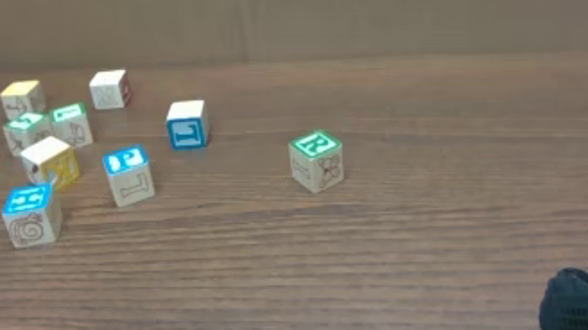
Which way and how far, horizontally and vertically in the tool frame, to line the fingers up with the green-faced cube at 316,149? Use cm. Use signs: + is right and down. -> +3.4, +14.5
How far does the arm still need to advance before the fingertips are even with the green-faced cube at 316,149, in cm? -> 28.8
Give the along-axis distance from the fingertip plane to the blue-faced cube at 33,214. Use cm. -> 24.7
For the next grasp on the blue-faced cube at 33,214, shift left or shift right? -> left
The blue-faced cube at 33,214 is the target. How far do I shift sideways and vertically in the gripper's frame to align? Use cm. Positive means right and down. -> -15.9, +17.2
